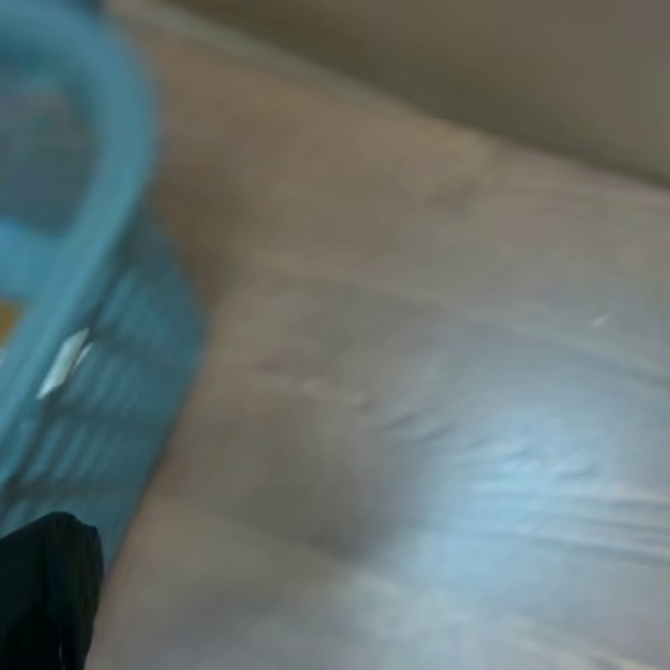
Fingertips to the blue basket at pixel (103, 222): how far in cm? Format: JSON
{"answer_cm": 16.4}
